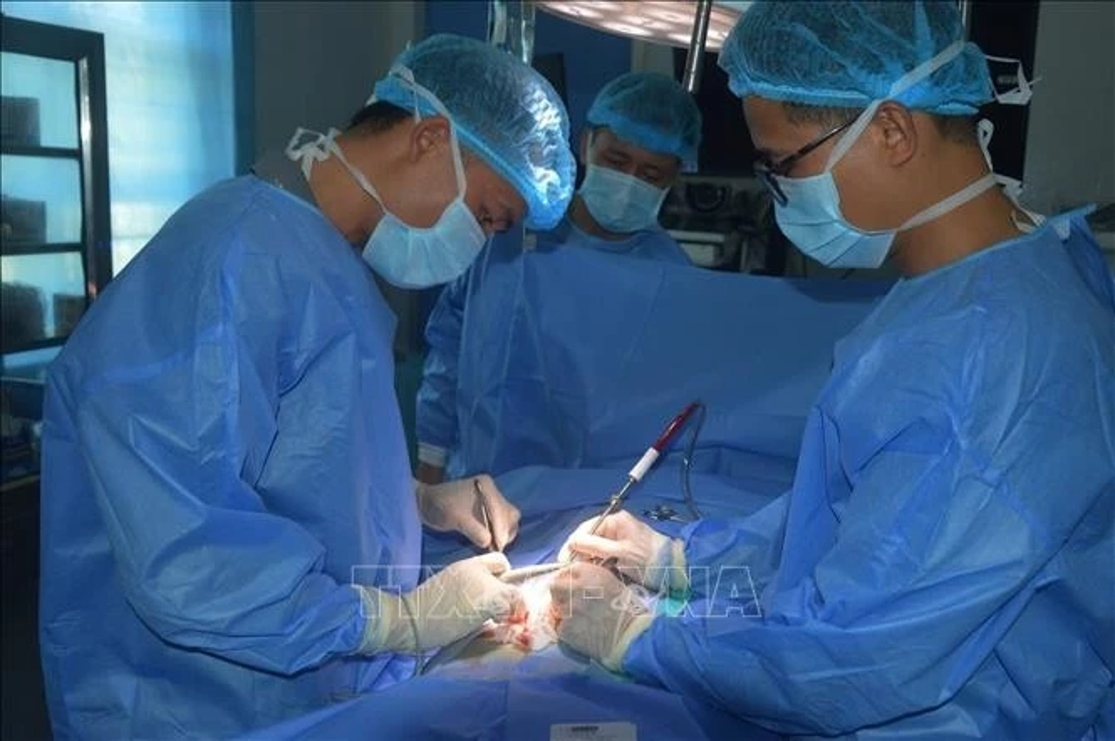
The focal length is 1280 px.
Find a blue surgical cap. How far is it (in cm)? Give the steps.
Location: (493, 116)
Endpoints: (416, 44), (572, 188)
Size in pixels = sqrt((572 - 416)^2 + (188 - 44)^2) = 212 px
Actual size ≈ 25.9 cm
Distance = focal length * actual size / size in pixels = 1280 * 25.9 / 212 = 156.4 cm
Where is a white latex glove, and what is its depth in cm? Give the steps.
Location: (440, 607)
Endpoints: (364, 632), (517, 587)
Size in pixels = sqrt((517 - 364)^2 + (632 - 587)^2) = 159 px
Actual size ≈ 18.6 cm
Distance = focal length * actual size / size in pixels = 1280 * 18.6 / 159 = 149.7 cm
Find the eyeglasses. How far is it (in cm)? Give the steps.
Location: (788, 163)
Endpoints: (763, 183), (854, 119)
Size in pixels = sqrt((854 - 763)^2 + (183 - 119)^2) = 111 px
Actual size ≈ 12.8 cm
Distance = focal length * actual size / size in pixels = 1280 * 12.8 / 111 = 147.6 cm
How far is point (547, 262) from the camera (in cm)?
220.7
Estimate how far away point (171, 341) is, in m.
1.346
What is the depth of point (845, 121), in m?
1.403
